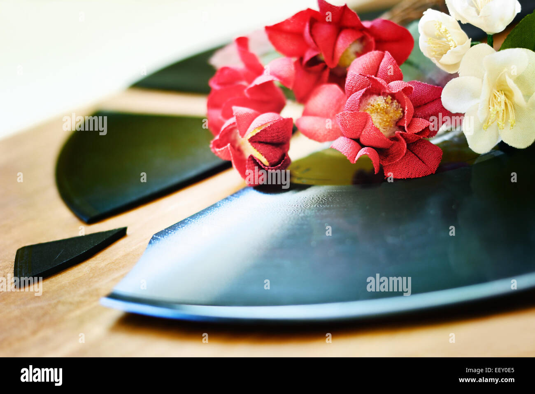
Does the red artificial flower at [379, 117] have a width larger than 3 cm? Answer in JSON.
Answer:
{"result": true}
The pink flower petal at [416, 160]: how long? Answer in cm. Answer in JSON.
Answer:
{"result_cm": 2.4}
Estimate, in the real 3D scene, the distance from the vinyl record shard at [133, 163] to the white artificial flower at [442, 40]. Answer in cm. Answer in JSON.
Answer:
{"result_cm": 16.6}
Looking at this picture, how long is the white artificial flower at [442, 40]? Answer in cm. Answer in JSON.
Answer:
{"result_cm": 2.6}
